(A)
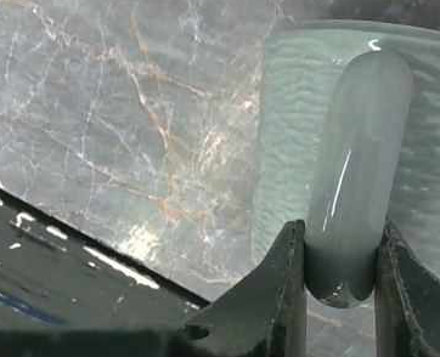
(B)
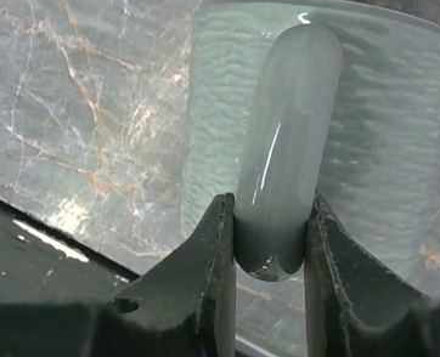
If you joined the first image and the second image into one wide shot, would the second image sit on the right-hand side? Yes.
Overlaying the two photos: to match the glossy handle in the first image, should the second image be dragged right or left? Right.
